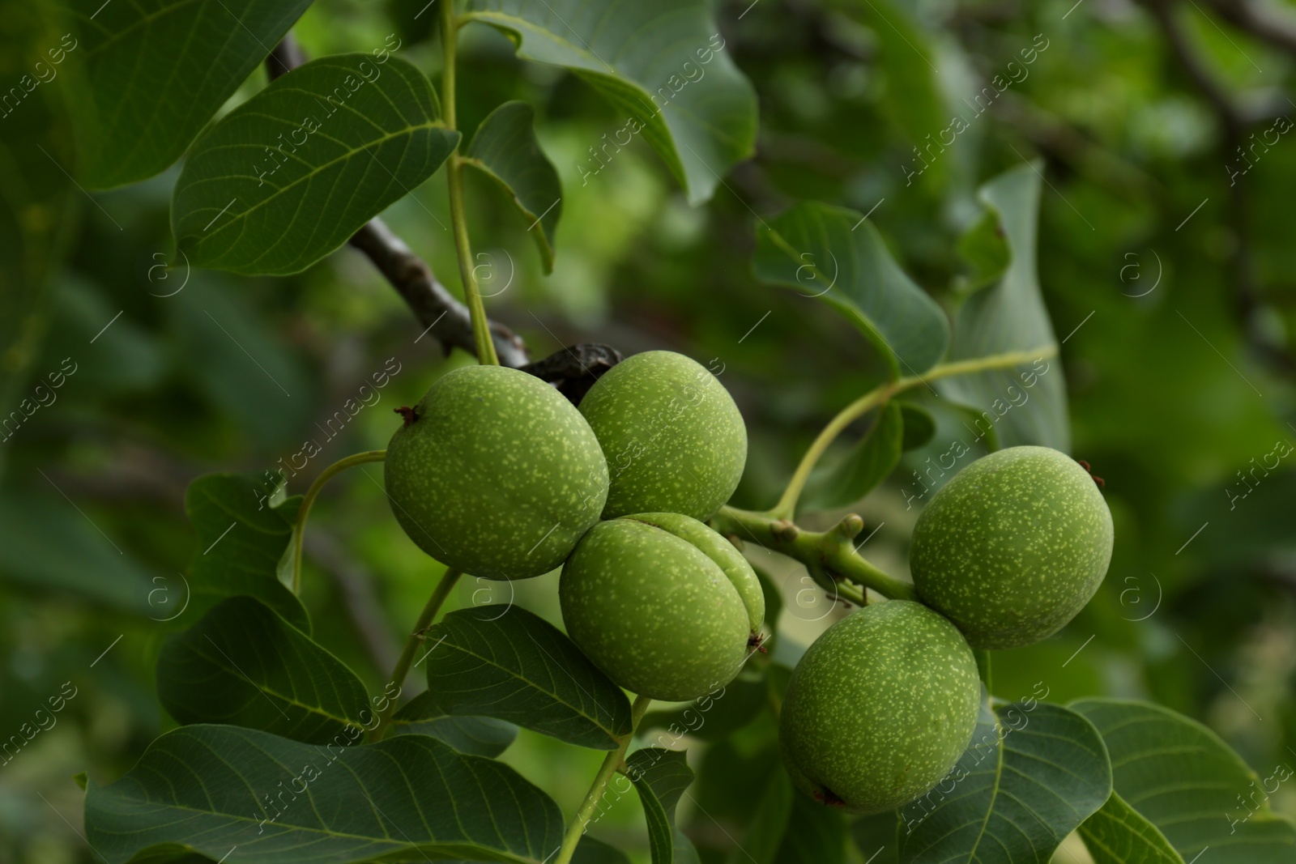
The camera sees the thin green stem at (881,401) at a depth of 39.5 cm.
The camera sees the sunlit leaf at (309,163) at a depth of 31.7 cm.
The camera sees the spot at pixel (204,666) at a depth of 32.2 cm.
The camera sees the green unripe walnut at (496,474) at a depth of 29.1 cm.
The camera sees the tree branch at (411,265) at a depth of 35.5 cm.
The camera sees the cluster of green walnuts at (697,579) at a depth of 29.4 cm.
